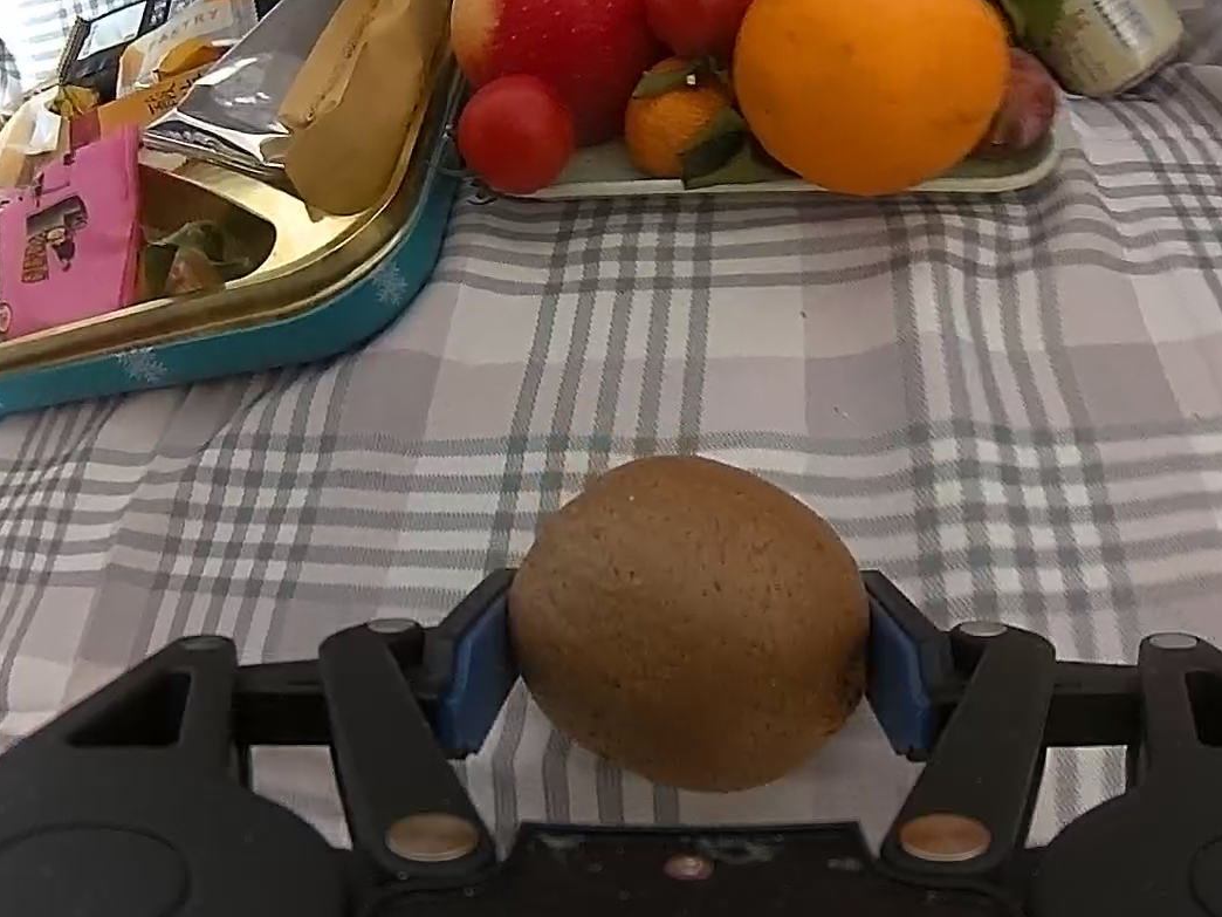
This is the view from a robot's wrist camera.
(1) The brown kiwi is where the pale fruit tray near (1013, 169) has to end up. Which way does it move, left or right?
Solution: left
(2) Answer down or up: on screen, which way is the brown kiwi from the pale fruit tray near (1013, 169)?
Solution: down
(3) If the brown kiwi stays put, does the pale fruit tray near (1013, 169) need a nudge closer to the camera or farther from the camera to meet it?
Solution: closer
